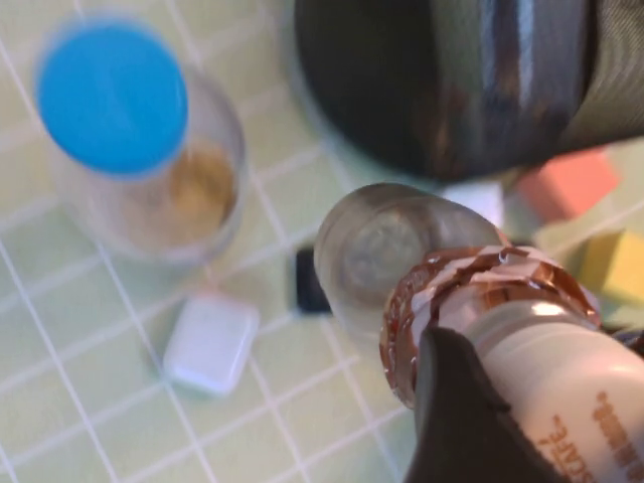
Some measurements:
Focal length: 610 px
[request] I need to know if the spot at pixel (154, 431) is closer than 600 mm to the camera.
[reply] yes
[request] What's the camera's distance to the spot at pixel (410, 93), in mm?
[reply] The camera is 329 mm from the spot at pixel (410, 93).
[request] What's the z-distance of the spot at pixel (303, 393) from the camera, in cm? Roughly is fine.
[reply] Depth: 36 cm.
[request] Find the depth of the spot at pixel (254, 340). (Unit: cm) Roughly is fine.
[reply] Maybe 36 cm.
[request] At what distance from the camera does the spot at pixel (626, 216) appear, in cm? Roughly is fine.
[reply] It's roughly 38 cm from the lens.
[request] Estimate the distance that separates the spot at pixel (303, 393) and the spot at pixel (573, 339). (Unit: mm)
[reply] About 270 mm apart.
